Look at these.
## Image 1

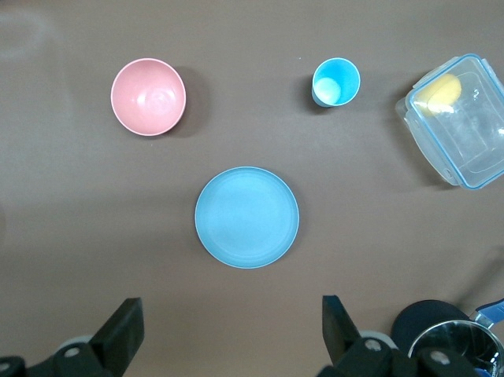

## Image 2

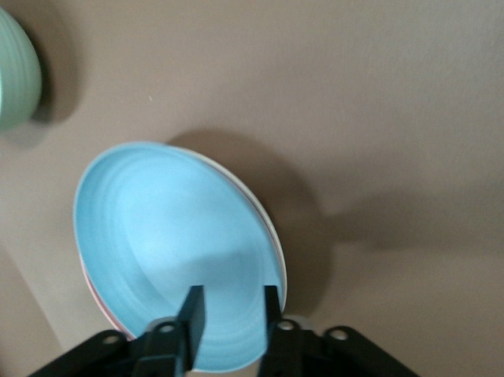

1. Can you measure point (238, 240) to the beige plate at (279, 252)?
34 mm
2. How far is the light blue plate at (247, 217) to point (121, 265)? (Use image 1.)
279 mm
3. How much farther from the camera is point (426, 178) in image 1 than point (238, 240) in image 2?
365 mm
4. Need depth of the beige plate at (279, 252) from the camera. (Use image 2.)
191 mm
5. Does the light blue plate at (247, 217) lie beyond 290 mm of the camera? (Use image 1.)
Yes
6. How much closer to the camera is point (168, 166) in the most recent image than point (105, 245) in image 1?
400 mm
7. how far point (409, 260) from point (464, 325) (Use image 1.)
138 mm
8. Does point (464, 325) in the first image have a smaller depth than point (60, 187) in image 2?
No
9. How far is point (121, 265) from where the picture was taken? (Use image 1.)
619 mm
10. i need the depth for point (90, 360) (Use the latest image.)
98 mm
